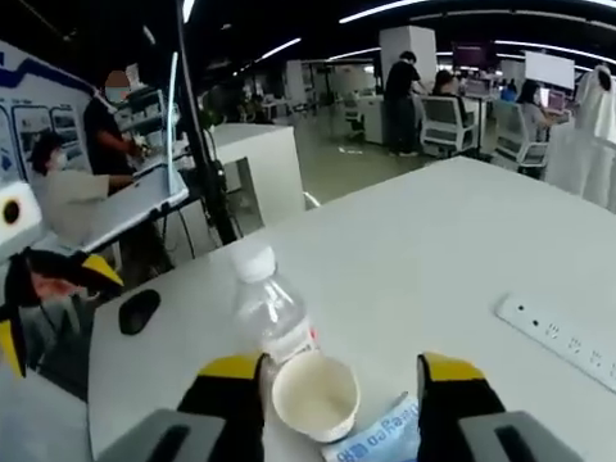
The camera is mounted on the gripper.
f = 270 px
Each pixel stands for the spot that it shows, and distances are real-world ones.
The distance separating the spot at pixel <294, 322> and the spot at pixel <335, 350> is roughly 0.13 meters.
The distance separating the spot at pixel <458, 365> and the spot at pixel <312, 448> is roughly 0.20 meters.
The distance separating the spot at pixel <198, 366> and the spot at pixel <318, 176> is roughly 2.84 meters.
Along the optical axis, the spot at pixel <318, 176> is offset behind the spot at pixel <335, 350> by 2.72 meters.
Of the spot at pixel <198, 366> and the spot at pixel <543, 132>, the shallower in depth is the spot at pixel <198, 366>.
